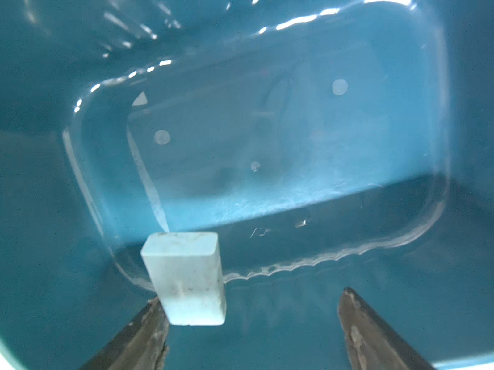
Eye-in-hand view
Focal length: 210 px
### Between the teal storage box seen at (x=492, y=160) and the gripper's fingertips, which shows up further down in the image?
the gripper's fingertips

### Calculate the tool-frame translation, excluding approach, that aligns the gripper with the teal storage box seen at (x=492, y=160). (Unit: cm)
right 11.6 centimeters, up 5.1 centimeters

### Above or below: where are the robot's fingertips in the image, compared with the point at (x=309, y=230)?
below

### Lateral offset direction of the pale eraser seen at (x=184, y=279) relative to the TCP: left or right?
left

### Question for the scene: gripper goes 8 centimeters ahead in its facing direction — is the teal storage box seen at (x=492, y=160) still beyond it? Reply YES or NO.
NO

